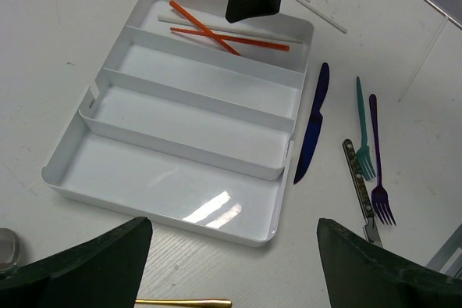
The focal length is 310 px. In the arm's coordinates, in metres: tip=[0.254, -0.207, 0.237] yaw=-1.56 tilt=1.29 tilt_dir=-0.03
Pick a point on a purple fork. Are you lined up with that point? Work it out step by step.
Purple fork: pixel (378, 172)
Going straight down, the gripper lands at: (214, 280)
Error right in the image: about 0.223 m
Error up in the image: about 0.150 m
Image right, in the arm's axes = (cos(yaw), sin(yaw)) = (cos(-1.56), sin(-1.56)) = (0.011, -1.000)
Image up, in the arm's axes = (-sin(yaw), cos(yaw)) = (1.000, 0.011)
Move = error right * image right + error up * image up = 0.223 * (0.011, -1.000) + 0.150 * (1.000, 0.011) = (0.152, -0.221) m
New position = tip + move = (0.254, -0.207) + (0.152, -0.221) = (0.406, -0.428) m
Length of the move = sqrt(0.152^2 + (-0.221)^2) = 0.268 m
Lined up (within 0.02 m)? 0.268 >= 0.02, so no
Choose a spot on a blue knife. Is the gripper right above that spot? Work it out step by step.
Blue knife: pixel (312, 125)
Going straight down, the gripper lands at: (214, 280)
Error right in the image: about 0.131 m
Error up in the image: about 0.218 m
Image right, in the arm's axes = (cos(yaw), sin(yaw)) = (cos(-1.56), sin(-1.56)) = (0.011, -1.000)
Image up, in the arm's axes = (-sin(yaw), cos(yaw)) = (1.000, 0.011)
Move = error right * image right + error up * image up = 0.131 * (0.011, -1.000) + 0.218 * (1.000, 0.011) = (0.219, -0.129) m
New position = tip + move = (0.254, -0.207) + (0.219, -0.129) = (0.473, -0.336) m
Length of the move = sqrt(0.219^2 + (-0.129)^2) = 0.254 m
Lined up (within 0.02 m)? 0.254 >= 0.02, so no
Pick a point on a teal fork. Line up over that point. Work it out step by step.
Teal fork: pixel (363, 129)
Going straight down, the gripper lands at: (214, 280)
Error right in the image: about 0.208 m
Error up in the image: about 0.217 m
Image right, in the arm's axes = (cos(yaw), sin(yaw)) = (cos(-1.56), sin(-1.56)) = (0.011, -1.000)
Image up, in the arm's axes = (-sin(yaw), cos(yaw)) = (1.000, 0.011)
Move = error right * image right + error up * image up = 0.208 * (0.011, -1.000) + 0.217 * (1.000, 0.011) = (0.219, -0.206) m
New position = tip + move = (0.254, -0.207) + (0.219, -0.206) = (0.473, -0.413) m
Length of the move = sqrt(0.219^2 + (-0.206)^2) = 0.301 m
Lined up before the move (within 0.02 m)? 0.301 >= 0.02, so no
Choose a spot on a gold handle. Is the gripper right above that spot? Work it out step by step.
Gold handle: pixel (187, 302)
Going straight down, the gripper lands at: (214, 280)
Error right in the image: about -0.029 m
Error up in the image: about -0.024 m
Image right, in the arm's axes = (cos(yaw), sin(yaw)) = (cos(-1.56), sin(-1.56)) = (0.011, -1.000)
Image up, in the arm's axes = (-sin(yaw), cos(yaw)) = (1.000, 0.011)
Move = error right * image right + error up * image up = -0.029 * (0.011, -1.000) + (-0.024) * (1.000, 0.011) = (-0.024, 0.029) m
New position = tip + move = (0.254, -0.207) + (-0.024, 0.029) = (0.230, -0.178) m
Length of the move = sqrt((-0.024)^2 + 0.029^2) = 0.038 m
Lined up (within 0.02 m)? 0.038 >= 0.02, so no
